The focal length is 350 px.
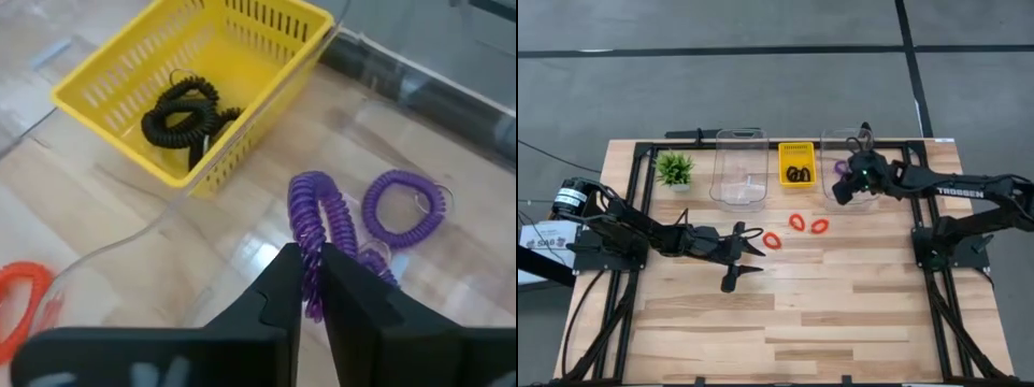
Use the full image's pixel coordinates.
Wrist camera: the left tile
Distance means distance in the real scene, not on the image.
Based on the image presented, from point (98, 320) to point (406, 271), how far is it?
18.9 centimetres

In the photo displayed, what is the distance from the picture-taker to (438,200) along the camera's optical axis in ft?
0.71

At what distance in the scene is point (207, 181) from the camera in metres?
0.21

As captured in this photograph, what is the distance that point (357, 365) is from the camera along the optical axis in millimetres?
69

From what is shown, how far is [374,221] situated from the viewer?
0.21 meters

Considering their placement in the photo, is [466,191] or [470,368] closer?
[470,368]

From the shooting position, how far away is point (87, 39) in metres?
0.32

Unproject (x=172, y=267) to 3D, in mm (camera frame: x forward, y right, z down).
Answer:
(223, -54, 46)

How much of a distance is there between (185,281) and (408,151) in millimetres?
174

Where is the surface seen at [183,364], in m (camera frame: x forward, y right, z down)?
(0.037, -0.008, 0.018)

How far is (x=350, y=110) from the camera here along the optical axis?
260 millimetres

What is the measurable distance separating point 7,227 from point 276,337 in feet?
0.90

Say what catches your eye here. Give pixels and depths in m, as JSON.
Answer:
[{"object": "purple coiled spring keychain", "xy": [318, 228], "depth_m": 0.106}]

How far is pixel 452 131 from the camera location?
243mm

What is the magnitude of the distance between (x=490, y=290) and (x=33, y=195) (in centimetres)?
30.7

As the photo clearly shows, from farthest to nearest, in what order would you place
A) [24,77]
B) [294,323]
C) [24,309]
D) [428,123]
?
[24,77] > [428,123] > [24,309] > [294,323]

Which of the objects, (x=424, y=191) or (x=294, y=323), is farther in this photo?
(x=424, y=191)

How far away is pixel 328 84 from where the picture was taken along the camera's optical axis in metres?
0.27
